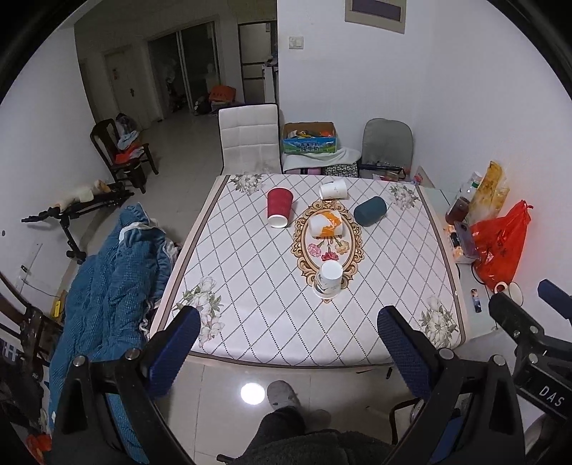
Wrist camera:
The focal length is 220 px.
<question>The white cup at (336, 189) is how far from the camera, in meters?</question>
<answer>Approximately 0.732 m.</answer>
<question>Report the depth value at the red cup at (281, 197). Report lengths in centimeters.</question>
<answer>The red cup at (281, 197) sits about 67.4 cm away.</answer>
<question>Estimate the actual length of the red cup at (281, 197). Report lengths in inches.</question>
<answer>Around 5.2 in, longest side.</answer>
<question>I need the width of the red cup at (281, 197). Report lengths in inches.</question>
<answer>I'd put it at 2.9 in.</answer>
